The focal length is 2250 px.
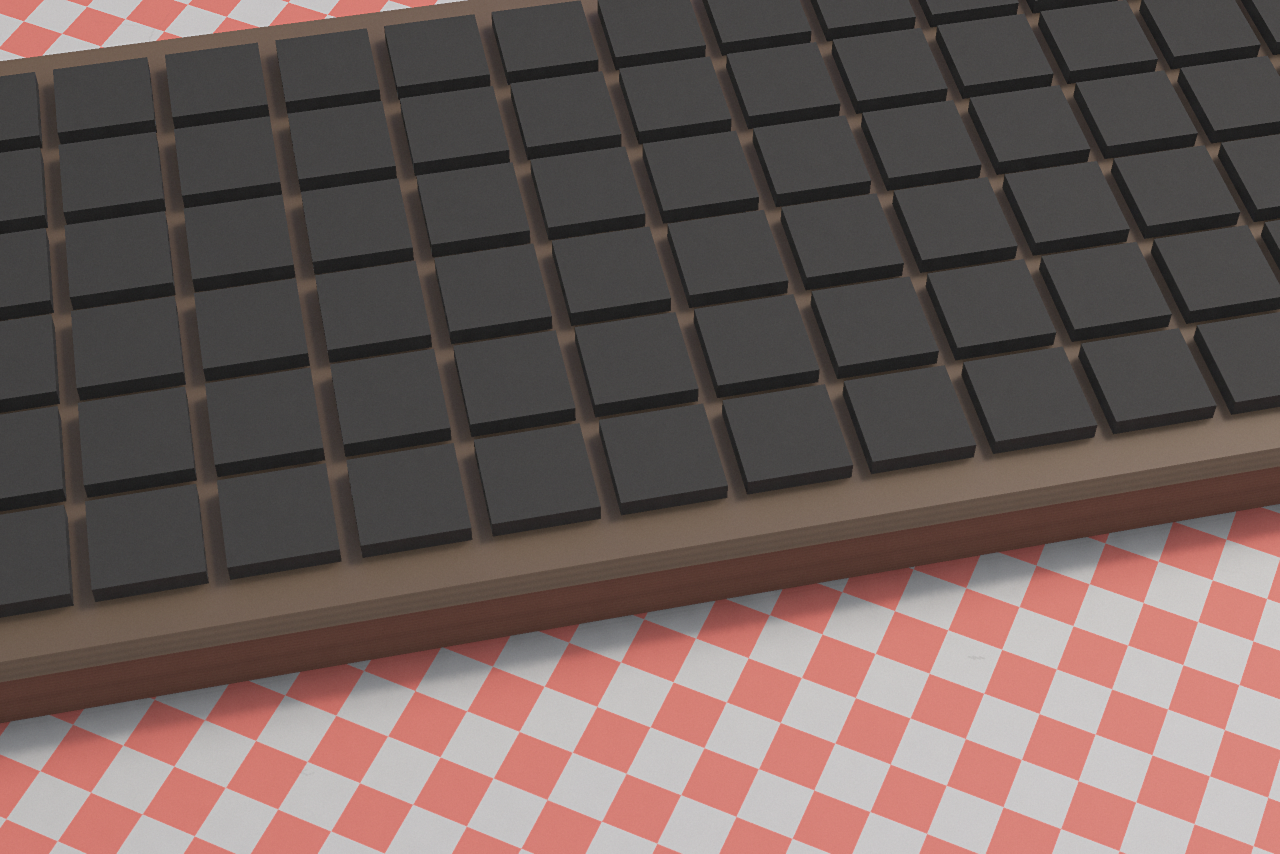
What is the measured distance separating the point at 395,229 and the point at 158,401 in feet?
0.161

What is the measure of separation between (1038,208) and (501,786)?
0.428 ft

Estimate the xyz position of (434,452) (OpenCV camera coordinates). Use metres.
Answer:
(-0.030, 0.004, 0.332)

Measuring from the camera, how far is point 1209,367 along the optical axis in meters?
0.348

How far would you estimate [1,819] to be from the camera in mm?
311

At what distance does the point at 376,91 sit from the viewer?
0.382 metres

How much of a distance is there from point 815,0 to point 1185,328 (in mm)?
93

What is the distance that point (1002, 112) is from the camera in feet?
1.247

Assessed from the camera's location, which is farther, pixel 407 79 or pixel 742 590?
pixel 407 79

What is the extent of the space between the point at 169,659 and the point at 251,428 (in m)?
0.038

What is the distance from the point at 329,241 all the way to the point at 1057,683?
0.133m

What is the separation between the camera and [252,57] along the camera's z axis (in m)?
0.387

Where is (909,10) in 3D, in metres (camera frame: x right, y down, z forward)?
(0.048, -0.074, 0.397)

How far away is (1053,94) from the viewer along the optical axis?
1.257 ft

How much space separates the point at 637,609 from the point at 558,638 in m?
0.012

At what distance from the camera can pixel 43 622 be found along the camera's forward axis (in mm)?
316

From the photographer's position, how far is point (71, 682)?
31.5 cm

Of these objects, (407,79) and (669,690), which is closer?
(669,690)

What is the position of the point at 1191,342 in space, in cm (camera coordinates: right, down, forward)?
(8.6, -1.3, 35.1)

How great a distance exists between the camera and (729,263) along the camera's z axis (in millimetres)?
357

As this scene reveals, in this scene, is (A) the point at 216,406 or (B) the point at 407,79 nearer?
(A) the point at 216,406
